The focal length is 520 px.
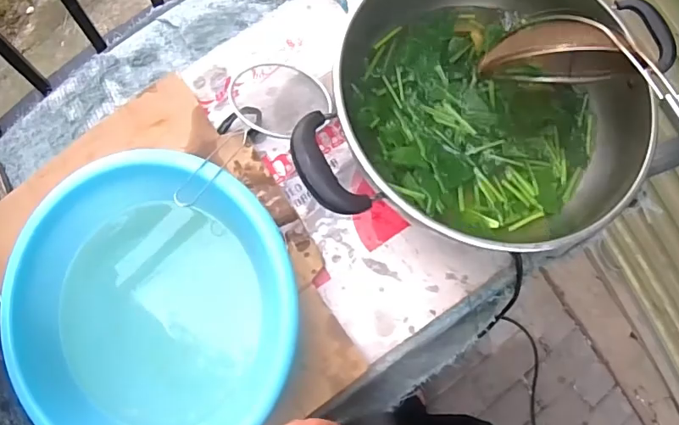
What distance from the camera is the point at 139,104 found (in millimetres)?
669

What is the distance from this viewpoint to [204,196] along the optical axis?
0.550 metres

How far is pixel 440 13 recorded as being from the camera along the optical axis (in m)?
0.599

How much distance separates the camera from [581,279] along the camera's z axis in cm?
148.2

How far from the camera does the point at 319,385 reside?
1.969 feet

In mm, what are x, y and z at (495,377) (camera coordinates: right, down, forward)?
(450, 480, 1419)

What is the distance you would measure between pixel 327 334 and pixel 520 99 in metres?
0.359

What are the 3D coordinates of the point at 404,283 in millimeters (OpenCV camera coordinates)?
(82, 89, 650)

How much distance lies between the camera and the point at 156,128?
663mm

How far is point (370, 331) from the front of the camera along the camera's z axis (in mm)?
634

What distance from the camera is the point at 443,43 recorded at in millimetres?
594

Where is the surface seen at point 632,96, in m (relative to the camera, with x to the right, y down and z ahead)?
(0.313, -0.142, 0.504)

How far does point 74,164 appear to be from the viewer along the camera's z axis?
2.142 ft
